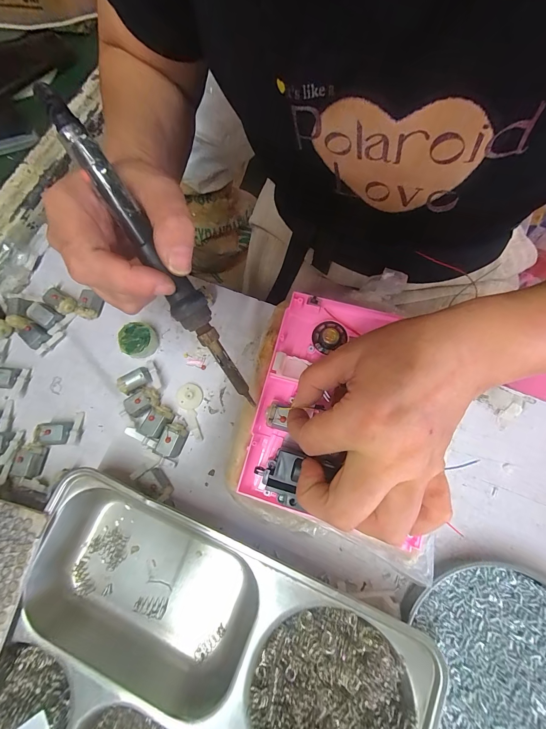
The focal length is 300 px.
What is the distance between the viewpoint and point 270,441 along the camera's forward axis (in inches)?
9.41

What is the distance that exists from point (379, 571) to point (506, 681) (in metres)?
0.10

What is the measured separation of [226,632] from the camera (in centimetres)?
21.8

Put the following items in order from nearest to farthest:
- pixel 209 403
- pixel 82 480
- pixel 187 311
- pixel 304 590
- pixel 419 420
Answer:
pixel 419 420, pixel 187 311, pixel 304 590, pixel 82 480, pixel 209 403

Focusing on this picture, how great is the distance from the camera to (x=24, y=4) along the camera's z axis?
41.8 cm

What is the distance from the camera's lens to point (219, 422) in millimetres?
276

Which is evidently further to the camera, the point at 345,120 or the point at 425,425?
the point at 345,120

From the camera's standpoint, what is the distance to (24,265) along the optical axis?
0.33 m

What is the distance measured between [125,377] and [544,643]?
14.54 inches

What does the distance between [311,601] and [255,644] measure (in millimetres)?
45

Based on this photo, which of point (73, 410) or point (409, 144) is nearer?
point (409, 144)

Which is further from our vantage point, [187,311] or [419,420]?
[187,311]

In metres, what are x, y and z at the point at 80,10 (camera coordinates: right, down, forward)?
(-0.269, -0.494, 0.426)

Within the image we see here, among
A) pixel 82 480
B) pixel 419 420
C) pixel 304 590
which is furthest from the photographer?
pixel 82 480

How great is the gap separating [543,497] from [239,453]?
24.7 centimetres

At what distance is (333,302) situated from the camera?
0.831ft

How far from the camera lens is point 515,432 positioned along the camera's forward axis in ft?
0.85

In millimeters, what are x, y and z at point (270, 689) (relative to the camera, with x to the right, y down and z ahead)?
(-2, 202, 190)

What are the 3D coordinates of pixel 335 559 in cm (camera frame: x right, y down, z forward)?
(4.9, 15.3, 24.0)

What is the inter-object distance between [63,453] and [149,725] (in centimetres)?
20.5

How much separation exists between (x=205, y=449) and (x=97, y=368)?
134 millimetres

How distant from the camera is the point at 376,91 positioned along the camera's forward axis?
0.17m

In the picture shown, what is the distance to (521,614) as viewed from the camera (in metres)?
0.21
